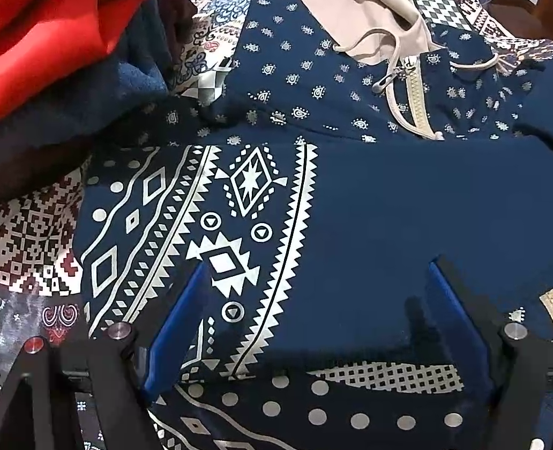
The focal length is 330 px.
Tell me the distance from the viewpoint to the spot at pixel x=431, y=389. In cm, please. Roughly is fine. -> Maybe 12 cm.
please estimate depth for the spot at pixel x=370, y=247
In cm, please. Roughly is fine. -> Estimated at 18 cm.
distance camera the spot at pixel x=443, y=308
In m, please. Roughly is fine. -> Around 0.09 m.
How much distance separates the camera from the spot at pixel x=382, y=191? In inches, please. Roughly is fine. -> Around 8 in.
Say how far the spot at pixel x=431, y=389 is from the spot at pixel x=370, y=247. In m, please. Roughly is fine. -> Best guess: 0.08 m.
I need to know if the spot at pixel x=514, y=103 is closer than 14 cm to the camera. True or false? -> False.
